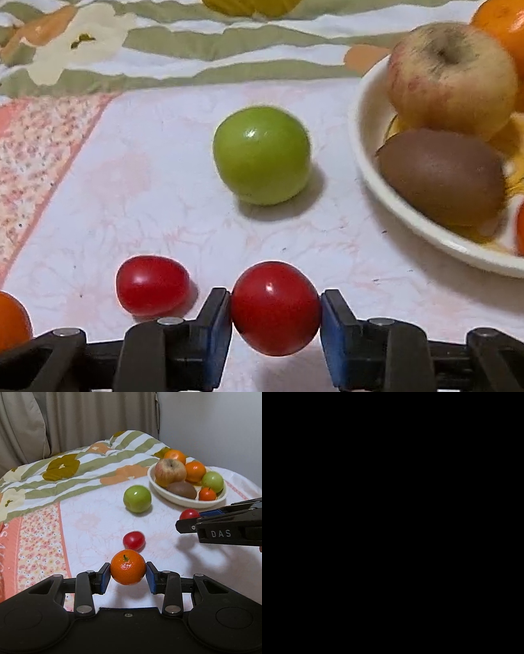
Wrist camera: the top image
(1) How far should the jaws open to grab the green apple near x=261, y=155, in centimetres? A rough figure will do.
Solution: 5 cm
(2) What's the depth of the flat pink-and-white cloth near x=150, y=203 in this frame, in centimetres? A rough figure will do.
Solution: Roughly 28 cm from the viewpoint.
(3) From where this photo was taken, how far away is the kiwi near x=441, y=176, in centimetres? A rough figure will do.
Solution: Around 20 cm.
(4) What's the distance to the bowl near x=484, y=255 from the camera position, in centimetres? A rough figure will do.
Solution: Depth: 18 cm.
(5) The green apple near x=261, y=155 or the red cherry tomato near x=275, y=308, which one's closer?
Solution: It's the red cherry tomato.
